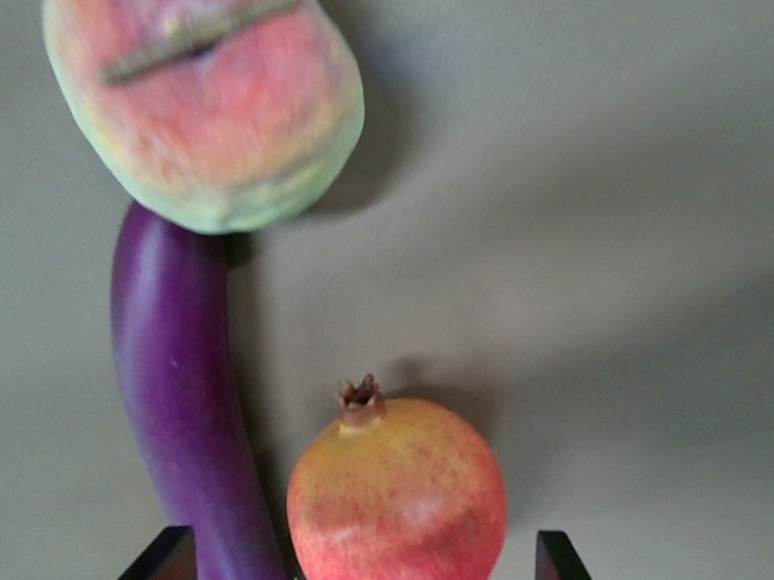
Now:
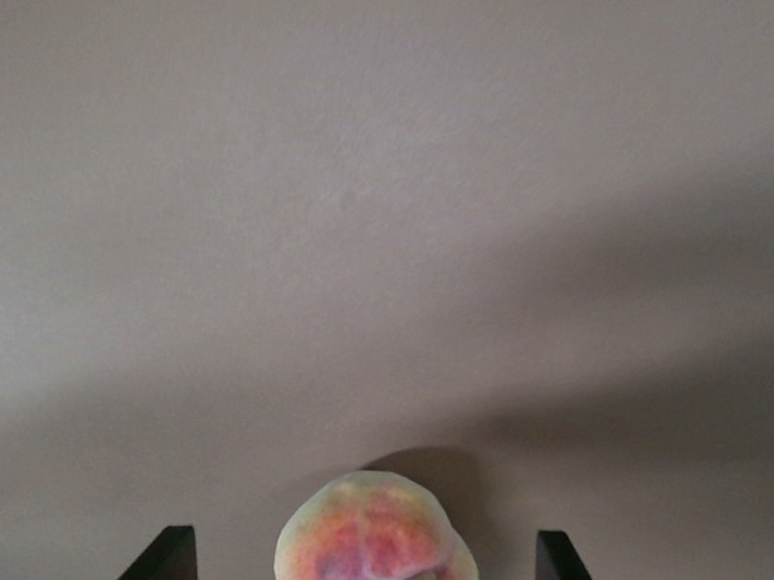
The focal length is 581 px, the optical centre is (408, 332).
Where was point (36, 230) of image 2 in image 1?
out of view
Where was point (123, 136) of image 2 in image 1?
out of view
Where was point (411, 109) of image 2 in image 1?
out of view
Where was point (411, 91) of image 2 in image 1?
out of view
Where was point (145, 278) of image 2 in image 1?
out of view
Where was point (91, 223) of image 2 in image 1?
out of view
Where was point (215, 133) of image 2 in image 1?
out of view
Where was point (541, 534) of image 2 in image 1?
on the gripper
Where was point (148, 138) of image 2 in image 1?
out of view
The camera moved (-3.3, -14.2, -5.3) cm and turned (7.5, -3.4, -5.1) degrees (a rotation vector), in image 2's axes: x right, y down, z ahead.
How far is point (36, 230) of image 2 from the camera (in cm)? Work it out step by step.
In image 1: out of view, so can't triangulate
Depth ≈ 27.8 cm
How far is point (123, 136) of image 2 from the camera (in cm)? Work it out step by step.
In image 1: out of view, so can't triangulate
Depth ≈ 25.6 cm
